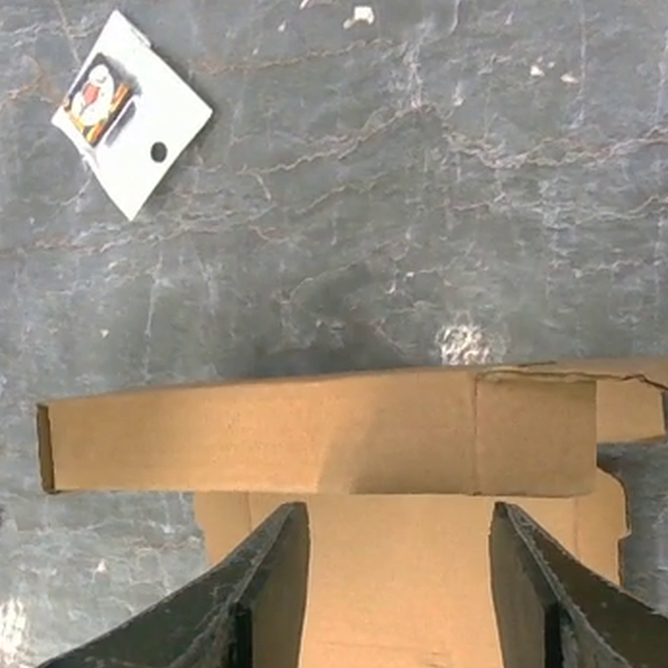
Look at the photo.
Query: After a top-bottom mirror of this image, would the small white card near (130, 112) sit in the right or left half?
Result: left
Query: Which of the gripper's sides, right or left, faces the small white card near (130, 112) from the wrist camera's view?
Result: left
